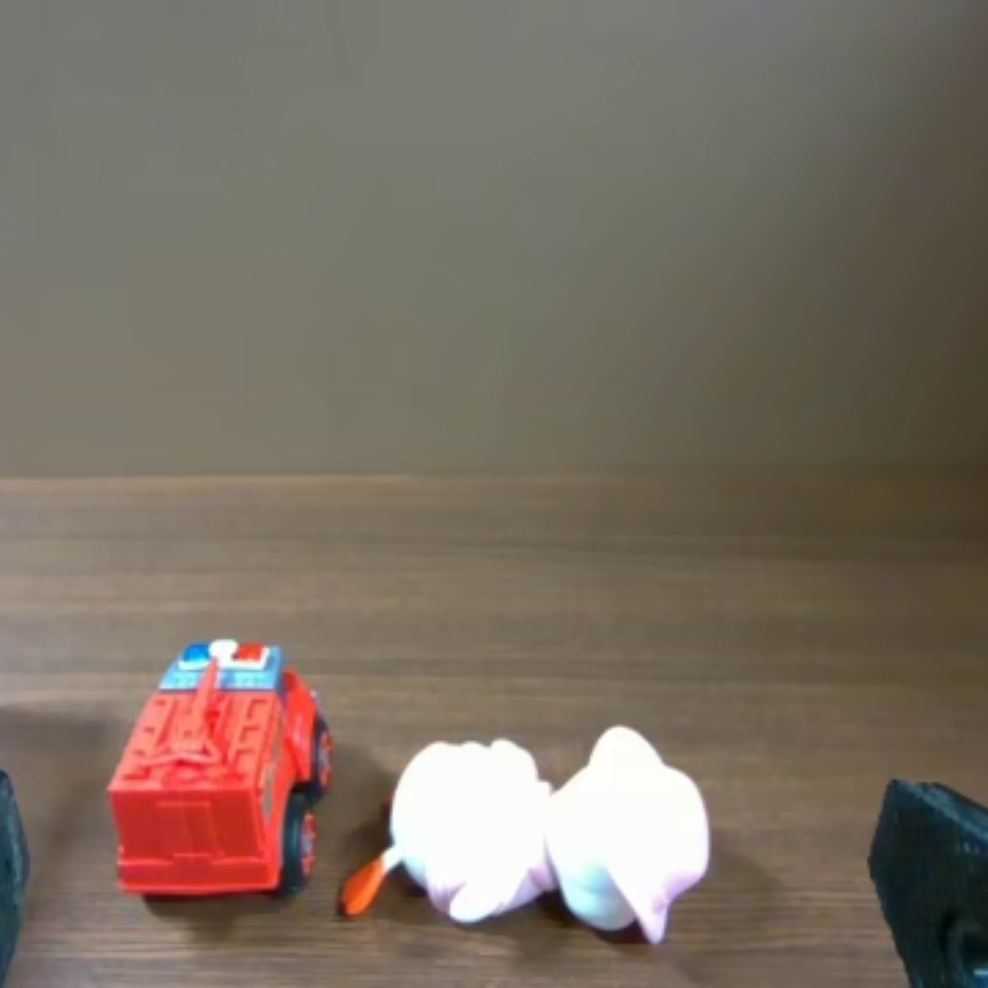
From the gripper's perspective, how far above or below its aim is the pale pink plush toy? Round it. down: 6 inches
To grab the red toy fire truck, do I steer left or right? left
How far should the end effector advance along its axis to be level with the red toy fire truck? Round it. roughly 5 inches
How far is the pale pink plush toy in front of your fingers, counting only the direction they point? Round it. roughly 6 inches
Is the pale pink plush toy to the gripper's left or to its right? right
